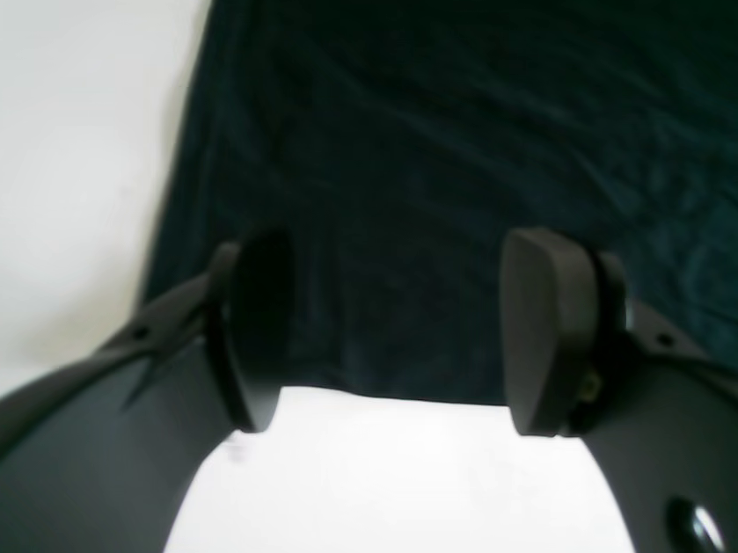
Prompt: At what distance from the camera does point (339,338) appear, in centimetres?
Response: Roughly 21.2 centimetres from the viewpoint.

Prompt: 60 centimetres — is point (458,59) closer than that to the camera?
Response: yep

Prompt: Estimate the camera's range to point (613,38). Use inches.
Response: Its depth is about 11.4 inches.

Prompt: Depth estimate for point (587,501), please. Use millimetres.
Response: Estimated at 190 millimetres.

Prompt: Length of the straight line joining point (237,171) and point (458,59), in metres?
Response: approx 0.140 metres

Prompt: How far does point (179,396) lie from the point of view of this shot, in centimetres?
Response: Estimated at 8.2 centimetres.

